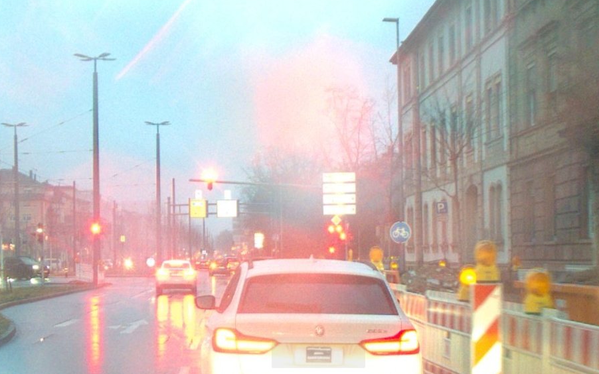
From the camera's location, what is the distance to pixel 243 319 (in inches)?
307

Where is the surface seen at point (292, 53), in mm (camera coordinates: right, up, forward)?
(-394, 6888, 58544)

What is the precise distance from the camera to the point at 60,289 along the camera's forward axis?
46.5m

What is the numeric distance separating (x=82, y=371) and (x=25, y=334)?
14.0 meters

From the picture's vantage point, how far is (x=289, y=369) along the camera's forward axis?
7.72m

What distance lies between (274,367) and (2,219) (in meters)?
41.2

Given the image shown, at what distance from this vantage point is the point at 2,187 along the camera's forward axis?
154 feet

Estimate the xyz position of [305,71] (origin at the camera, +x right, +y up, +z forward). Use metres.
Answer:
(0.29, 5.99, 58.71)

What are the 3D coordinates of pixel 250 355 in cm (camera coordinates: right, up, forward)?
(-35, -116, 770)

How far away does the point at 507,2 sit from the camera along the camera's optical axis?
9.82 metres

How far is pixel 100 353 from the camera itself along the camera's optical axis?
23.8 feet

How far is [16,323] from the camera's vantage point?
22.2 meters

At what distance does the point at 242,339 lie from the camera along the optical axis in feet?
25.3

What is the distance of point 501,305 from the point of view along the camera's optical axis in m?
9.83
